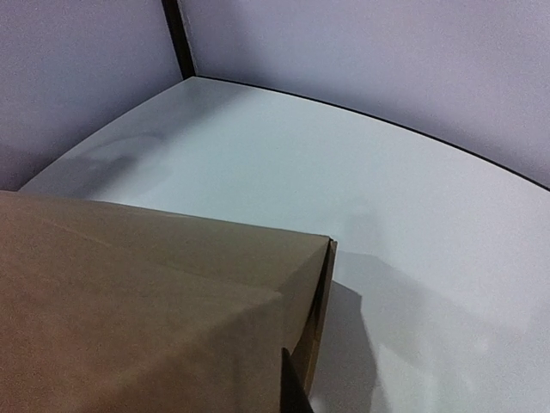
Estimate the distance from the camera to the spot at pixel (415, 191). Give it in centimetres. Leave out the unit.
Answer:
32.1
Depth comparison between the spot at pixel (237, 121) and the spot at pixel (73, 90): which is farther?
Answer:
spot at pixel (73, 90)
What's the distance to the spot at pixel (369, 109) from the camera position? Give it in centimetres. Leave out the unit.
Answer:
50.1
